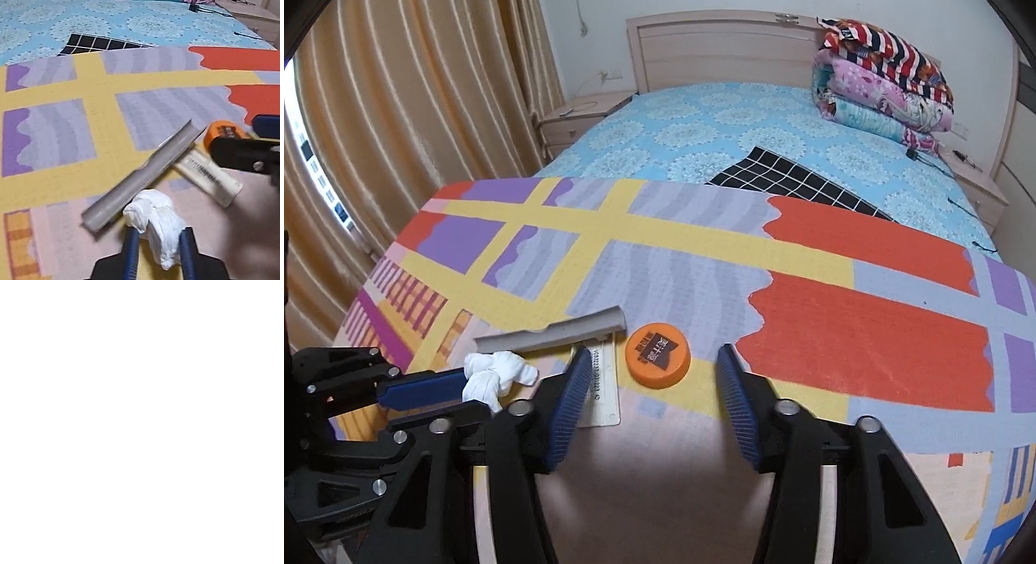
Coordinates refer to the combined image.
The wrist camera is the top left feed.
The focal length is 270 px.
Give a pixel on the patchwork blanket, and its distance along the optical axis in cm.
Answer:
[46,141], 17.3 cm

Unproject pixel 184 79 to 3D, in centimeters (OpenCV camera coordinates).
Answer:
(4.0, -5.6, 23.9)

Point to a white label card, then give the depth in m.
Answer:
(209, 176), 0.167 m

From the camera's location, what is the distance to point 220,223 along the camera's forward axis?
14.7cm

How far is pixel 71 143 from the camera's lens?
175mm

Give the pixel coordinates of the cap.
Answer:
[222,130]

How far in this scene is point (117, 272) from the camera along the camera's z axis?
0.083 metres

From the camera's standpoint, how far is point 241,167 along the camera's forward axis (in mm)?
132

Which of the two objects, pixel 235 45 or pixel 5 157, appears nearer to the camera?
pixel 5 157

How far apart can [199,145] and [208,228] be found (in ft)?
0.207

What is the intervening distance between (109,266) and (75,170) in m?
0.083

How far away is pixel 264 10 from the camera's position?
69.69 inches

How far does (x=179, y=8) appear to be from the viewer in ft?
3.977

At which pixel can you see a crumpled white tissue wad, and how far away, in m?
[164, 220], 0.119 m

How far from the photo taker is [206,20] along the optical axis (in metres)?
1.150

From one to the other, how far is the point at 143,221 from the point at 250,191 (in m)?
0.082

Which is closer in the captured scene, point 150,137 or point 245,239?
point 245,239

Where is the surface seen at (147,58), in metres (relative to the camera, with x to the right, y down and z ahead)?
(0.007, -0.080, 0.257)

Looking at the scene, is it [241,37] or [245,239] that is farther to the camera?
[241,37]

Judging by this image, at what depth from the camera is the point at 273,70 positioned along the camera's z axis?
284mm

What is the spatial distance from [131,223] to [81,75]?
0.146m

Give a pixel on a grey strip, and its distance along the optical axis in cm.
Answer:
(147, 171), 15.2 cm
